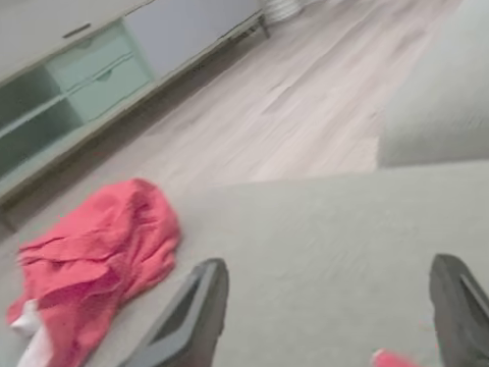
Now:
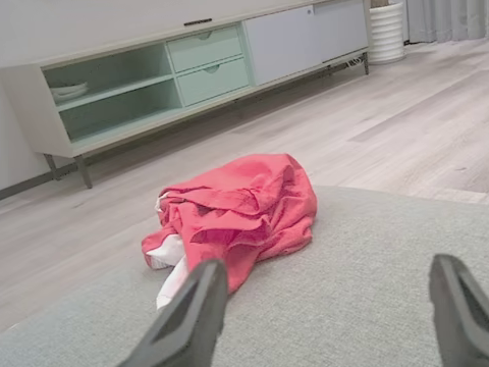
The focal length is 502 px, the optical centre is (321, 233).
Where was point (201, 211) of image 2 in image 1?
[53, 267]
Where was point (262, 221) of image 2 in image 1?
[110, 264]
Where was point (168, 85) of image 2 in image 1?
[63, 105]
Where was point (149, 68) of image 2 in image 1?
[38, 94]
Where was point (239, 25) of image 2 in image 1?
[120, 23]
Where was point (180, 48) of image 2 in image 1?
[64, 64]
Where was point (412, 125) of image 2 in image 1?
[320, 81]
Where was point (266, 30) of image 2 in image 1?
[149, 20]
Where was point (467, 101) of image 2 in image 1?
[368, 41]
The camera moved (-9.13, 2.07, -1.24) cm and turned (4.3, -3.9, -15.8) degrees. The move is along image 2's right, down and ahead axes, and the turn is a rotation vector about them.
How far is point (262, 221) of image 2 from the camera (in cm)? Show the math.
Match in image 1: (110, 264)
Lens distortion: small
With the camera's turn undone = (110, 264) rotated by (-4.3, 3.9, 15.8) degrees = (143, 247)
Parallax in x = 143 - 262 = -119 px
Pixels from centre = 143 - 321 = -178 px
Depth = (focal length * move right - pixels from centre * move ahead) / parallax = (502 * (-9.13) - (-178) * (-1.24)) / (-119) = (-4583.26 - 220.72) / (-119) = -4803.98 / (-119) = 40.4 cm
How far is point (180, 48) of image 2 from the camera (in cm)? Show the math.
Match in image 1: (64, 64)
Lens distortion: small
With the camera's turn undone = (64, 64) rotated by (-4.3, 3.9, 15.8) degrees = (158, 54)
Parallax in x = 158 - 180 = -22 px
Pixels from centre = 158 - 321 = -163 px
Depth = (focal length * move right - pixels from centre * move ahead) / parallax = (502 * (-9.13) - (-163) * (-1.24)) / (-22) = (-4583.26 - 202.12) / (-22) = -4785.38 / (-22) = 217.5 cm
